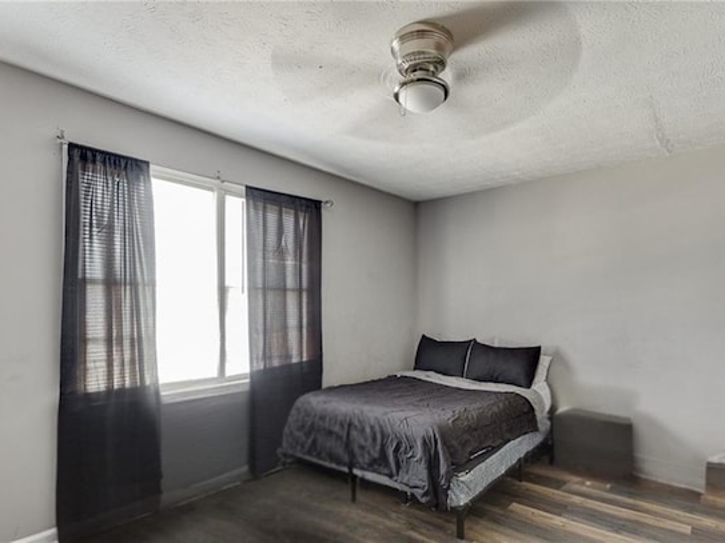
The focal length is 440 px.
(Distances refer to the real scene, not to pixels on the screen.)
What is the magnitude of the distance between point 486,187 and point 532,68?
7.50 feet

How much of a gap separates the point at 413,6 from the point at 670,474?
372 cm

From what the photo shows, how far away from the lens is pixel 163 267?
2.81 meters

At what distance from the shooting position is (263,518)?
266 centimetres

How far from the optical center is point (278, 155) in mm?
3537

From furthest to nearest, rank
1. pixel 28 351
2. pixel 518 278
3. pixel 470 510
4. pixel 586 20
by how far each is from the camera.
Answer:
pixel 518 278, pixel 470 510, pixel 28 351, pixel 586 20

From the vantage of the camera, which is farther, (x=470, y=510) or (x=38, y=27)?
(x=470, y=510)

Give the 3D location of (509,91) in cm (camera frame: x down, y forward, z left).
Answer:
(-99, 246, -80)

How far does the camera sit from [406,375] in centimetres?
422

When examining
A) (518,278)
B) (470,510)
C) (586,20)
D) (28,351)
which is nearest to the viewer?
(586,20)

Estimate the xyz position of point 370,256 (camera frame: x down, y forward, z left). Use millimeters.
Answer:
(-148, 4478, -77)

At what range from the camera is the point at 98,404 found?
7.85 ft

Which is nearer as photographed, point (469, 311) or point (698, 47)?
point (698, 47)

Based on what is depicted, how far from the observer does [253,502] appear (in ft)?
9.41

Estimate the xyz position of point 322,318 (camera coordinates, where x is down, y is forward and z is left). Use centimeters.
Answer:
(41, 387, 35)

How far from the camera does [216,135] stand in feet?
10.2

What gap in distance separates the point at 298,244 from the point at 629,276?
2.73 m

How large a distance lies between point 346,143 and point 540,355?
2475 millimetres

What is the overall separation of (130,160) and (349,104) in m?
1.35

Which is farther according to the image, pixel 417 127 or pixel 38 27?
pixel 417 127

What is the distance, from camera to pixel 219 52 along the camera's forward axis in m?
2.06

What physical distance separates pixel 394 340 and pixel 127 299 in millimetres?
2841

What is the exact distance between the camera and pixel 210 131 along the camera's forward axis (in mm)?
3043
